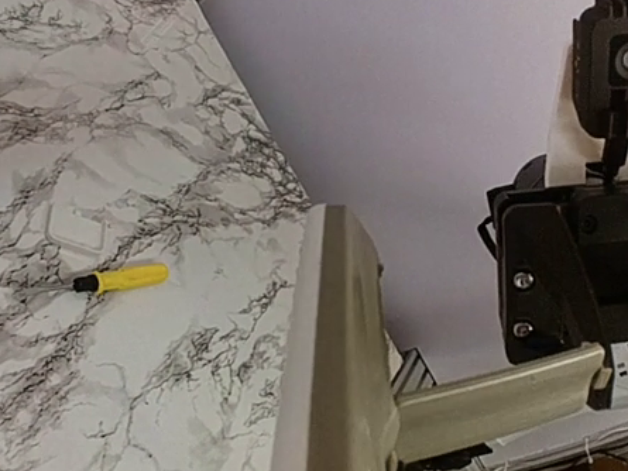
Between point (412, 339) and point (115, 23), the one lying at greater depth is point (412, 339).
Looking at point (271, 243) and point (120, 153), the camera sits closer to point (120, 153).
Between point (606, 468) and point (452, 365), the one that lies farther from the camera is point (606, 468).
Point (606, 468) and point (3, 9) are 256.4 centimeters apart.
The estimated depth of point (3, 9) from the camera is 40.5 centimeters.
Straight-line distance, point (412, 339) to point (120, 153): 53.2 centimeters.
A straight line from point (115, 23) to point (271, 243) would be 35.7 centimeters long.
